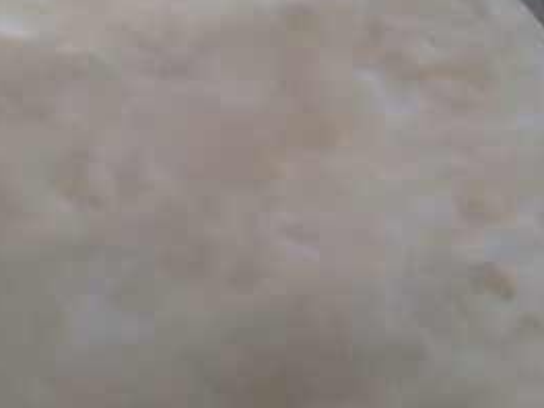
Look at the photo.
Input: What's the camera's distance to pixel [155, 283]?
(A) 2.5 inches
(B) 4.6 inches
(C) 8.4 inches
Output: (C) 8.4 inches
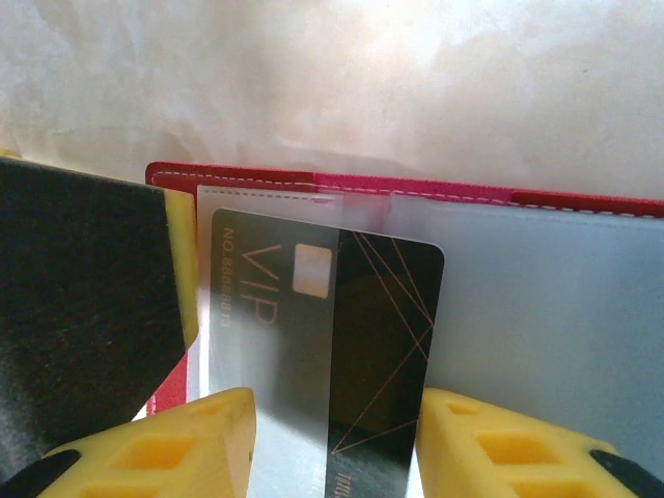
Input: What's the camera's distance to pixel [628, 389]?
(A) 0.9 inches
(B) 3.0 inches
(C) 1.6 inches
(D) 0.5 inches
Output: (B) 3.0 inches
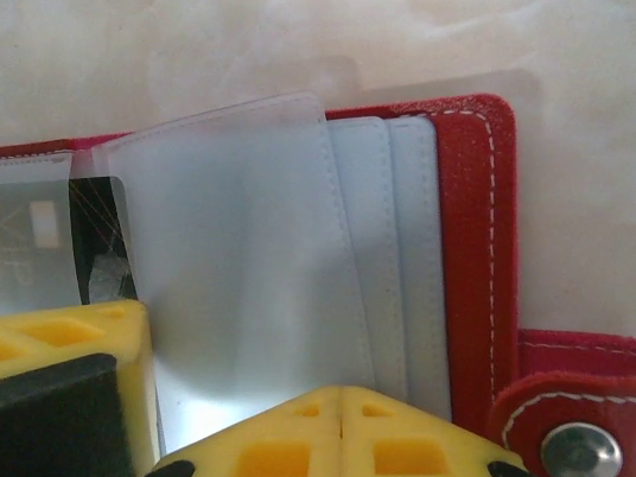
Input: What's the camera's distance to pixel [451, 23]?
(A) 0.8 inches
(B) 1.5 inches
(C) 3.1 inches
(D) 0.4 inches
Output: (C) 3.1 inches
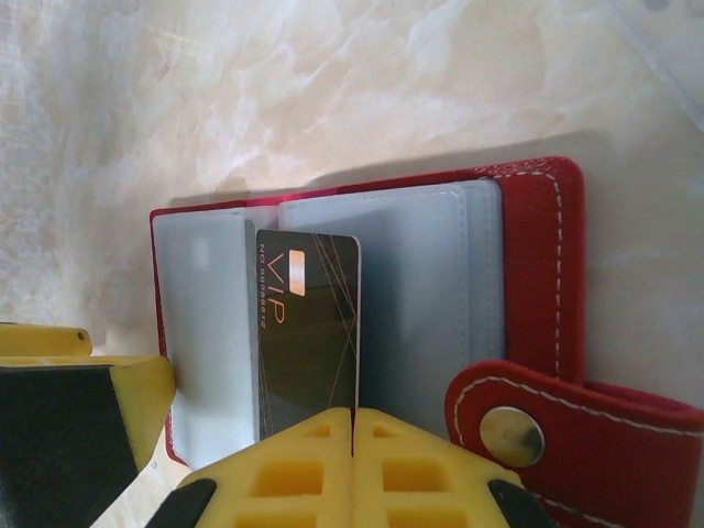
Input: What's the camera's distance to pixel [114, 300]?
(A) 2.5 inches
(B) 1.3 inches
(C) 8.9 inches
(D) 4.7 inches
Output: (C) 8.9 inches
